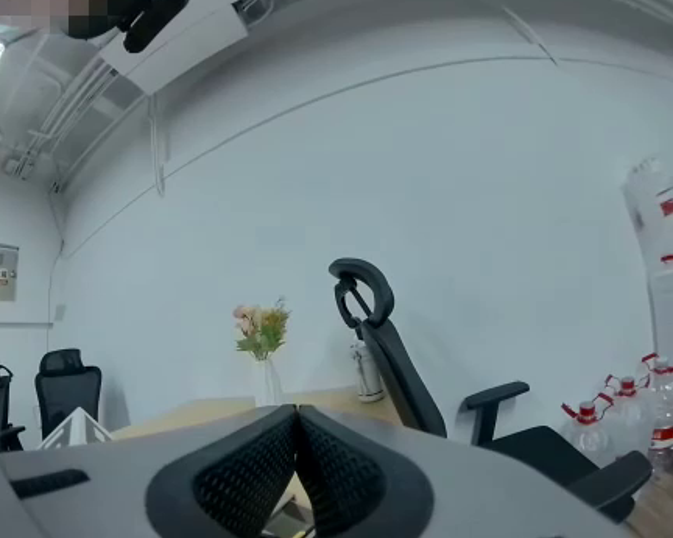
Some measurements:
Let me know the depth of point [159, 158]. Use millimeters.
1288 millimeters
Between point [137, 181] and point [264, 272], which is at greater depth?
point [137, 181]
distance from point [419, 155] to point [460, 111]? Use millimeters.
336 millimeters
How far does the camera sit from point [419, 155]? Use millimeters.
964 millimeters
